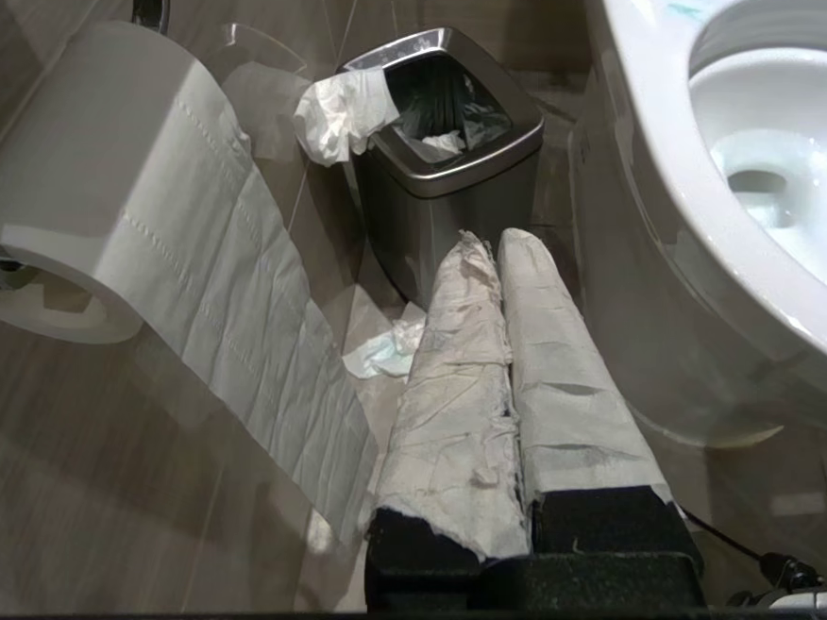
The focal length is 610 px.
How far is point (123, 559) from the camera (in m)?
0.365
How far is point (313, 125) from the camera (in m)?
0.633
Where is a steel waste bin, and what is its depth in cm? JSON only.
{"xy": [445, 168], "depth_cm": 63.2}
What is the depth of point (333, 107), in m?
0.664
